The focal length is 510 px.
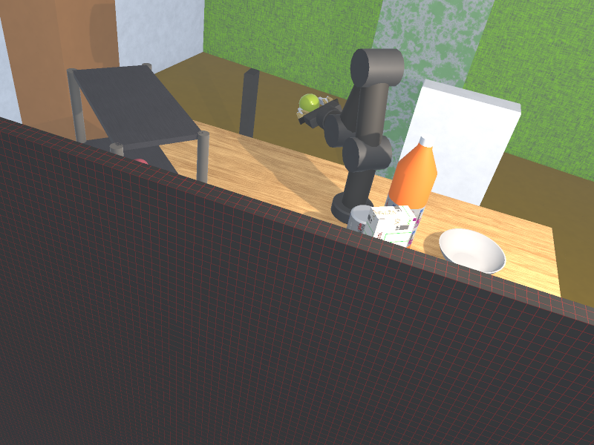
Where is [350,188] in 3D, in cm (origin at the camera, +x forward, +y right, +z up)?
(126.0, 13.4, 8.6)

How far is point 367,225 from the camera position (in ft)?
3.576

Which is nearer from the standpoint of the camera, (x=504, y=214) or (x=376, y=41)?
(x=504, y=214)

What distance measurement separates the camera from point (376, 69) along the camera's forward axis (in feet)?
3.587

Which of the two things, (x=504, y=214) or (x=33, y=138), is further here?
(x=504, y=214)

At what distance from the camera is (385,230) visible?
1063 millimetres

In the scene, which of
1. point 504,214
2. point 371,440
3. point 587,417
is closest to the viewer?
point 587,417

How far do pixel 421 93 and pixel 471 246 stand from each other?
3.671 feet

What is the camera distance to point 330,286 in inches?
17.00

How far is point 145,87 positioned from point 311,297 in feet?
2.334

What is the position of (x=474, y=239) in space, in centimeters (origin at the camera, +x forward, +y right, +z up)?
(127.8, 44.6, -4.2)

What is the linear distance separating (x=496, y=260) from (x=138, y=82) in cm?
90.6

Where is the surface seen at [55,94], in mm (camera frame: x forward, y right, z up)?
(2167, -1031, 547)

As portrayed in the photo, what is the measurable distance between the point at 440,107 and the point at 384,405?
1920 millimetres

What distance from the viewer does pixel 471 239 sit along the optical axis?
127.9 cm

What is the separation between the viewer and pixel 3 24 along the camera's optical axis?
6.722ft

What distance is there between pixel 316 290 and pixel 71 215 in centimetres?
24.8

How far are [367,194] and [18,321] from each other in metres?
0.848

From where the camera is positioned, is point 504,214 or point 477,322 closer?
point 477,322

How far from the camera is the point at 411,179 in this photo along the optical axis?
1073 millimetres

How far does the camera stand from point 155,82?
1020mm

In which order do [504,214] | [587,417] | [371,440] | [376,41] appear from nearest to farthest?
1. [587,417]
2. [371,440]
3. [504,214]
4. [376,41]

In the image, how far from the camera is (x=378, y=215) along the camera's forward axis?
1051 millimetres
